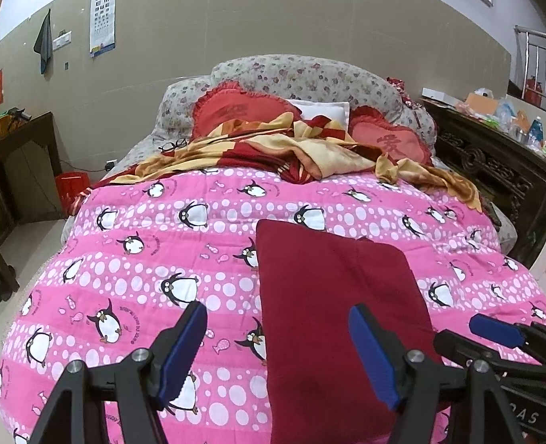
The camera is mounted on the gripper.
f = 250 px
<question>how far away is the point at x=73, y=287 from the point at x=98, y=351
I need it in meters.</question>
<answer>0.110 m</answer>
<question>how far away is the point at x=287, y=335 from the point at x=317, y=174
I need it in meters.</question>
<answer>0.340 m</answer>
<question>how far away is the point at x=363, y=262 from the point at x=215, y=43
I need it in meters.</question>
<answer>1.312 m</answer>
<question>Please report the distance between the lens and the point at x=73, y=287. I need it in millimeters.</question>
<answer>250 mm</answer>
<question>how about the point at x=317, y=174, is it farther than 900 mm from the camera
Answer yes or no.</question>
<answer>no</answer>
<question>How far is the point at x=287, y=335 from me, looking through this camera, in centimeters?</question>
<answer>20.1 cm</answer>
